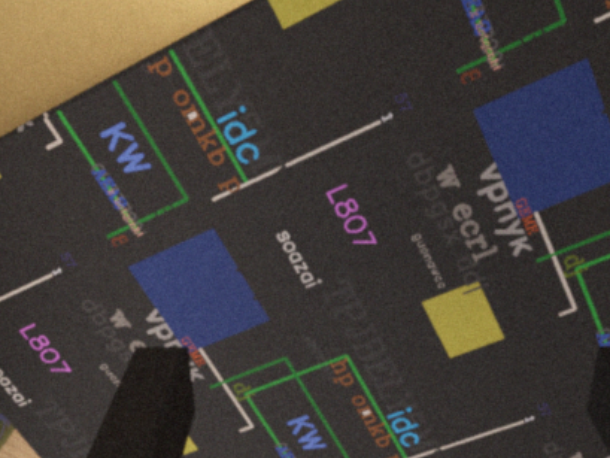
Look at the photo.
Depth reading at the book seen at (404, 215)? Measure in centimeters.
14.8cm
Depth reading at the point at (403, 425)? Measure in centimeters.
17.3cm
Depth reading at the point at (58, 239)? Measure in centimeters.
15.8cm
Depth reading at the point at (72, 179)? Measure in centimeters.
15.1cm
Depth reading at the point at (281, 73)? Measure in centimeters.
13.7cm
